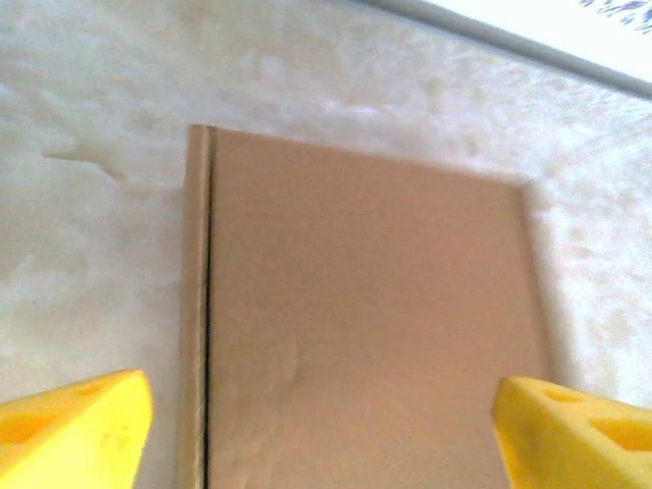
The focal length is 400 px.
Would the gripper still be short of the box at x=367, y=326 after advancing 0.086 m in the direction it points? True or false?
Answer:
false
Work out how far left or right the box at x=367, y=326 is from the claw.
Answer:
1.6 cm to the right
